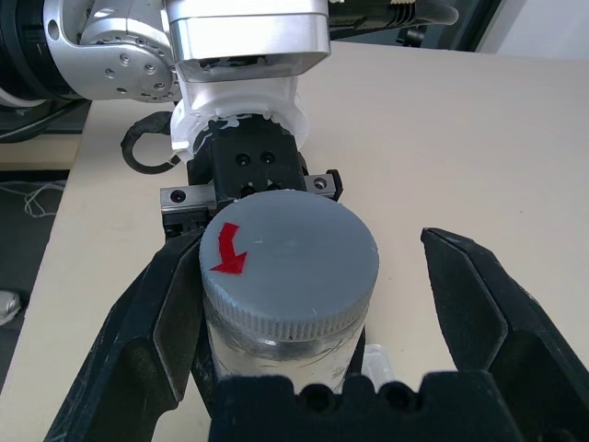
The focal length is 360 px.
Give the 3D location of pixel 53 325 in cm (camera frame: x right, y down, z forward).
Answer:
(-16.3, 7.2, 24.8)

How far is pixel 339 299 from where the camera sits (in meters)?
0.10

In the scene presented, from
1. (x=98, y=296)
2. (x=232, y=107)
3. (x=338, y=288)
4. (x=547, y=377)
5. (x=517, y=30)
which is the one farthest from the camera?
(x=517, y=30)

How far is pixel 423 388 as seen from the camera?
0.06m

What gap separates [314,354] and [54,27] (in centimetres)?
18.0

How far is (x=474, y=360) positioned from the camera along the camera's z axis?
8.6 cm

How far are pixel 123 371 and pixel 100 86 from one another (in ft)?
0.53

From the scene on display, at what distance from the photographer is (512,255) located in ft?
1.15

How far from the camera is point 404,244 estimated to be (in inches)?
13.55

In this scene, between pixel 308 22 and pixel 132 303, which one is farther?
pixel 308 22

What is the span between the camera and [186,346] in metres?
0.09

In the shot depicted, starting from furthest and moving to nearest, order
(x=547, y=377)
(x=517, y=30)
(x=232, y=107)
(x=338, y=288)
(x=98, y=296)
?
(x=517, y=30) → (x=98, y=296) → (x=232, y=107) → (x=338, y=288) → (x=547, y=377)

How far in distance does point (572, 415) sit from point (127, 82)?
0.20 m

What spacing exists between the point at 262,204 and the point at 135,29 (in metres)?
0.10

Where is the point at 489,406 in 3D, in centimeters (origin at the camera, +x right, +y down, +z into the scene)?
(3.2, 2.9, 5.7)

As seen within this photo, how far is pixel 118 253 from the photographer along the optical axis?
0.29 m

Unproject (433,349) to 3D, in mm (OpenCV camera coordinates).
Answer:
(111, 98, 276)

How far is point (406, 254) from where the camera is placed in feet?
1.10

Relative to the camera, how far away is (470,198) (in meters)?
0.40

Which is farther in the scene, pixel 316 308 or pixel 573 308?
pixel 573 308

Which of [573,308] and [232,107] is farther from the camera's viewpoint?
[573,308]

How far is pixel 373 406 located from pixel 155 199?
0.32 m

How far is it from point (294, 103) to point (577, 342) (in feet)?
1.01
